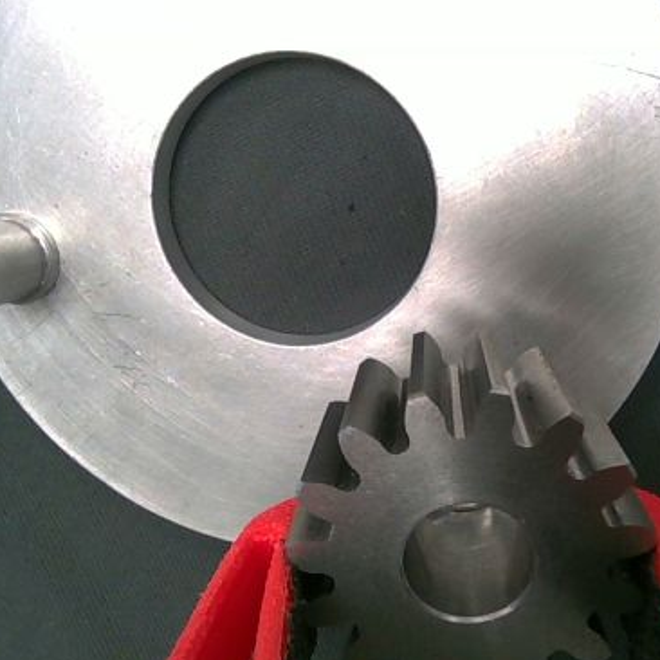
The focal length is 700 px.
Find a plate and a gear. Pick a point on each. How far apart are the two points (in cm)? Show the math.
Plate: at (89, 121), depth ≈ 11.9 cm
Gear: at (471, 538), depth ≈ 8.6 cm
Offset across the image ≈ 8.8 cm
Depth offset = 11.9 − 8.6 = 3.3 cm
Total distance = √(offset across the image² + depth offset²) = √(8.8² + 3.3²) = 9.4 cm
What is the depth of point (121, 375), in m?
0.13
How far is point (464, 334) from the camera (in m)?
0.12
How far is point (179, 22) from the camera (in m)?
0.11
